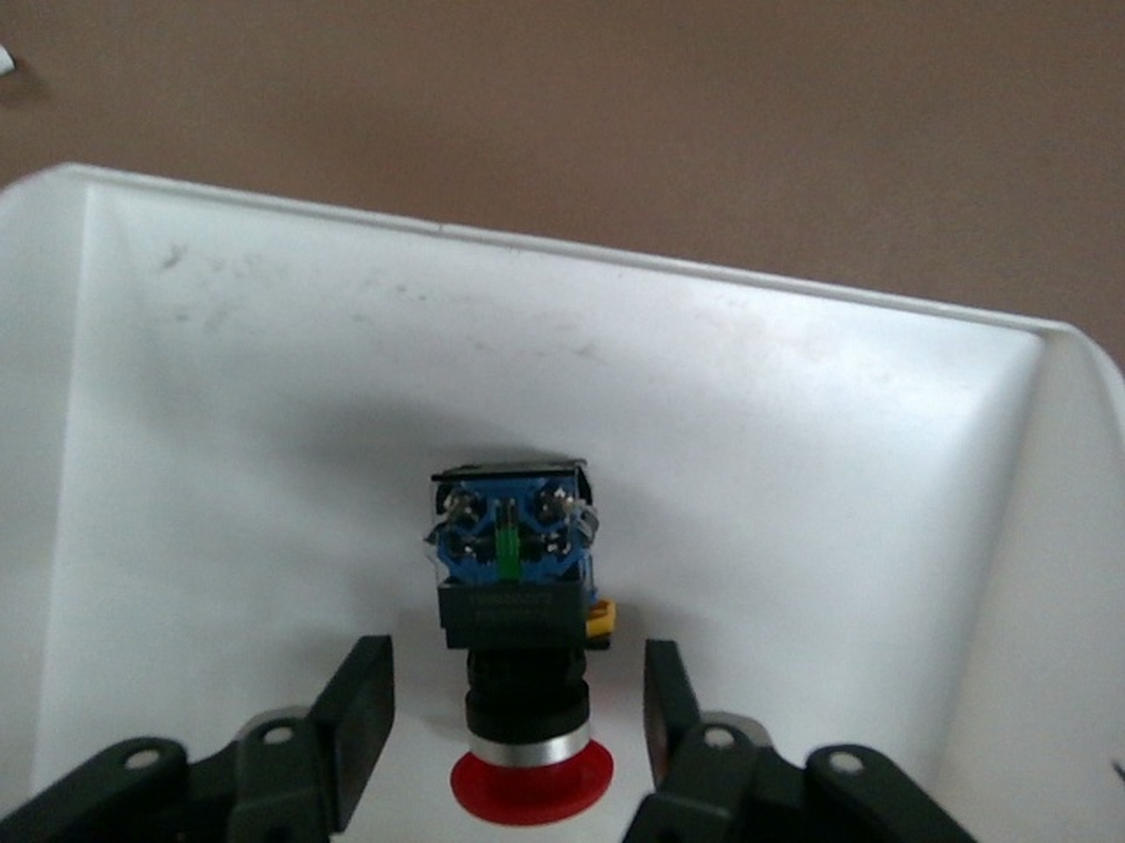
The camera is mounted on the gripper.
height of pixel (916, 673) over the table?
approx. 0.131 m

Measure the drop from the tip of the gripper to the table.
approx. 0.160 m

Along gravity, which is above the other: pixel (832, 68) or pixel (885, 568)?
pixel (885, 568)

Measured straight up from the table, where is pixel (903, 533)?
approx. 0.129 m

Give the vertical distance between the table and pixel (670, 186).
approx. 0.000 m

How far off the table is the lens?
approx. 0.314 m

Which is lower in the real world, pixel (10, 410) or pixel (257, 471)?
pixel (257, 471)

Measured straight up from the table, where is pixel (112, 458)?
approx. 0.141 m

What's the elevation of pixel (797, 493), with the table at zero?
approx. 0.131 m

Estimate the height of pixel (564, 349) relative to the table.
approx. 0.132 m

